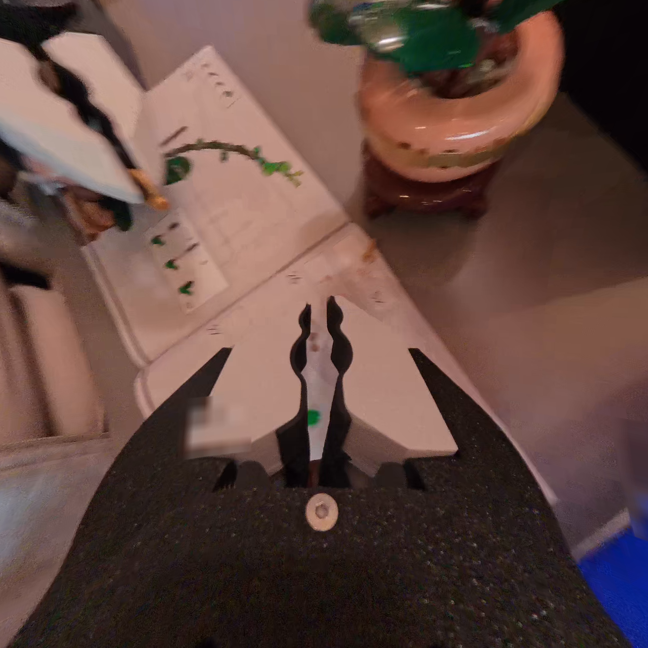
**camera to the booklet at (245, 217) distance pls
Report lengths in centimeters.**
19.5 cm

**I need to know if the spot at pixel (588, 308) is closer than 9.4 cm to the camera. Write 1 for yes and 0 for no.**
0

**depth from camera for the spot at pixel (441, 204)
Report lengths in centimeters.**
15.3 cm

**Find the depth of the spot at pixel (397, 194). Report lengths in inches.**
6.2 in

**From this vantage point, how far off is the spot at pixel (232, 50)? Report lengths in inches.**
8.6 in

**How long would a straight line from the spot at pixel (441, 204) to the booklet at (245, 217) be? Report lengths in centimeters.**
13.0 cm

